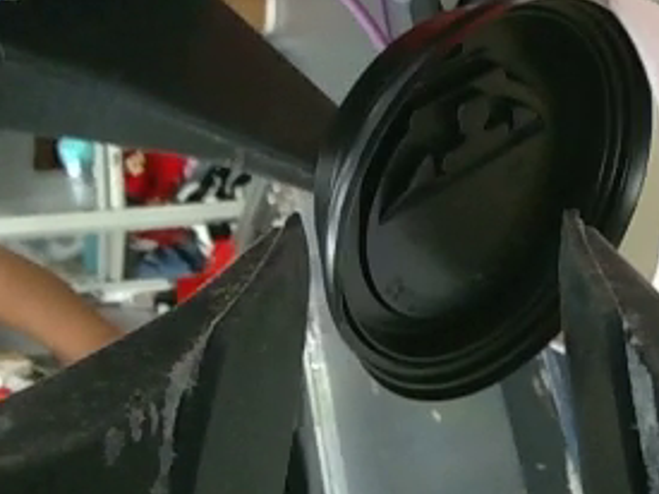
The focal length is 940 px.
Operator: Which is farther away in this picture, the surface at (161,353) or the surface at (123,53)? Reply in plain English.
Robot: When the surface at (161,353) and the surface at (123,53) are compared by camera distance, the farther is the surface at (123,53).
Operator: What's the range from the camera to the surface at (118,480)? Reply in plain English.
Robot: The surface at (118,480) has a depth from the camera of 2.9in.
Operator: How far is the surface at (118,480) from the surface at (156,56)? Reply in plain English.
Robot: Straight-line distance, the surface at (118,480) to the surface at (156,56): 5.5in.
